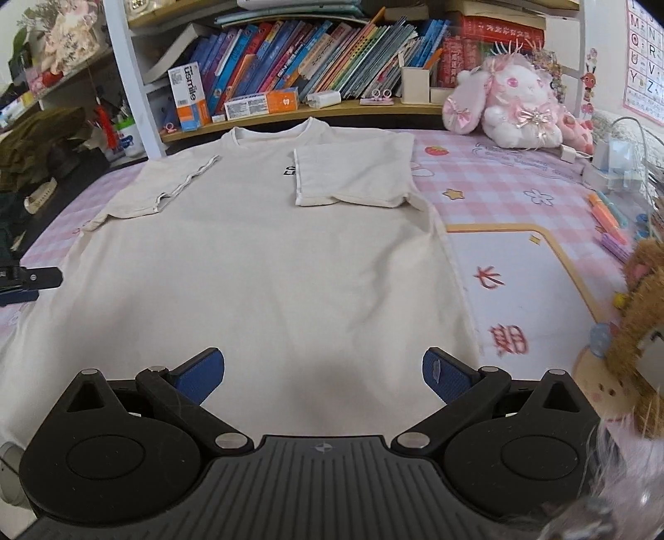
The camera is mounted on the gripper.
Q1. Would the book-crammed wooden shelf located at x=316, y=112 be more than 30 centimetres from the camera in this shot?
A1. yep

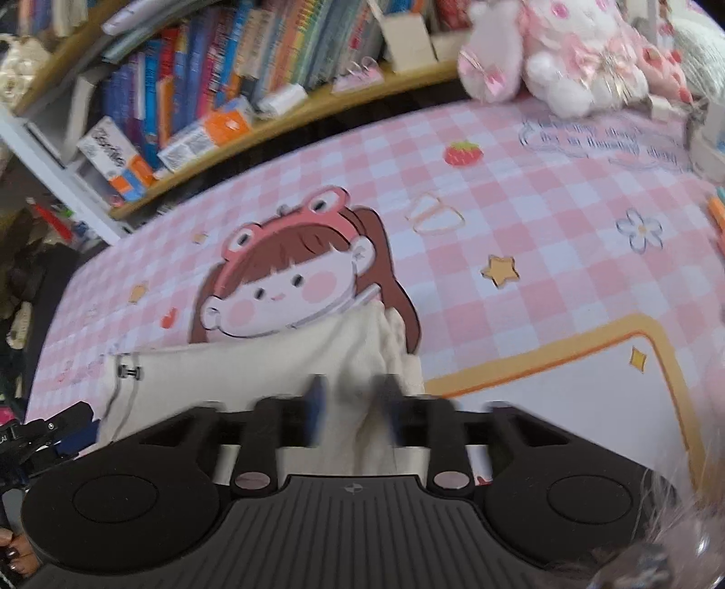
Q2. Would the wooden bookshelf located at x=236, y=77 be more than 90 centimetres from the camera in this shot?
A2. nope

